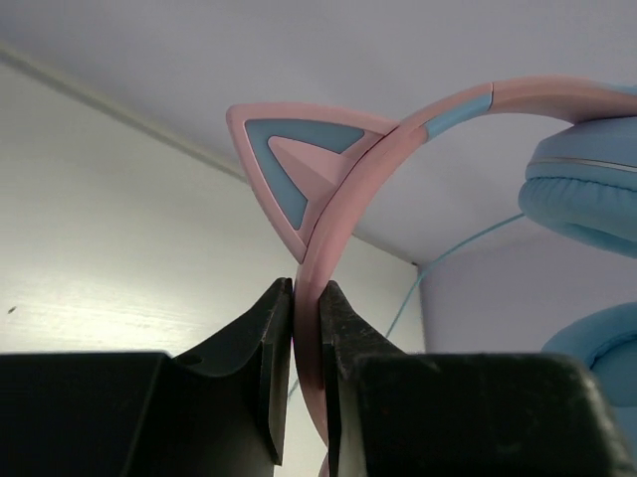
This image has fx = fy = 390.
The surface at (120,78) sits 18 inches from the camera.
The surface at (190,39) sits 16 inches from the camera.
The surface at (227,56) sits 17 inches from the camera.
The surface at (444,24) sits 15 inches from the camera.
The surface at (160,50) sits 17 inches from the camera.
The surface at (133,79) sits 18 inches from the camera.
